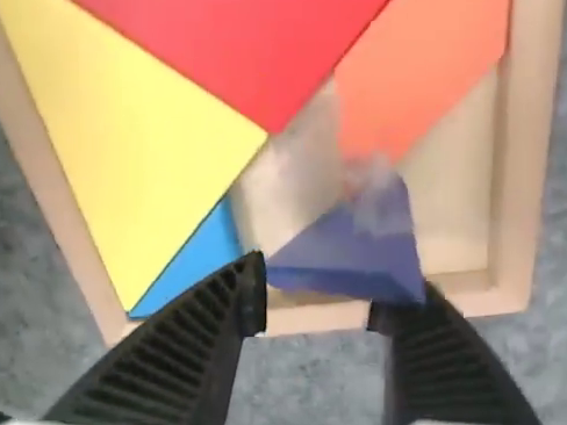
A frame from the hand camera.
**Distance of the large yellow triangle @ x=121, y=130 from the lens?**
130mm

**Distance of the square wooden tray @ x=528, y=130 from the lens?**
126mm

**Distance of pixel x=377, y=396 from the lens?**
189mm

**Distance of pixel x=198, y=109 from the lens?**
125mm

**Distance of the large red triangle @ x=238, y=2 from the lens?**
111mm

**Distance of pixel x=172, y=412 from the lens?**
85mm

